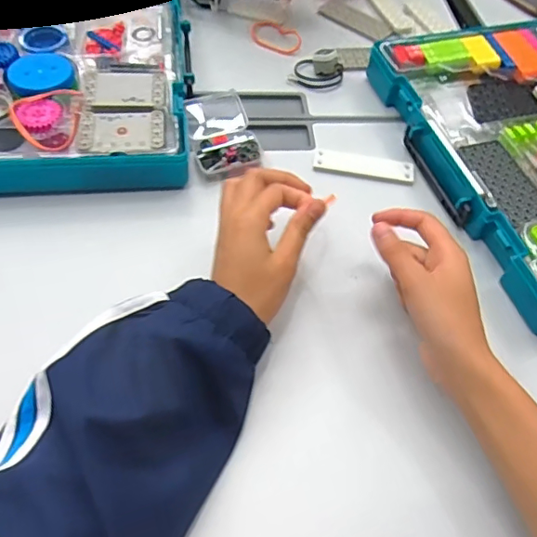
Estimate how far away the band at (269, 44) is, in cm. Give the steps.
Edges: (250, 29), (301, 46)
Physical size ~ 6.6 cm
Apparent size = sqrt((301 - 250)**2 + (46 - 29)**2) = 54 px
Focal length ~ 520 px
Depth = focal length * physical size / apparent size = 520 * 6.6 / 54 = 63.6 cm
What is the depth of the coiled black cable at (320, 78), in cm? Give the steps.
Edges: (293, 71), (342, 79)
Physical size ~ 5.8 cm
Apparent size = sqrt((342 - 293)**2 + (79 - 71)**2) = 50 px
Depth = focal length * physical size / apparent size = 520 * 5.8 / 50 = 60.3 cm
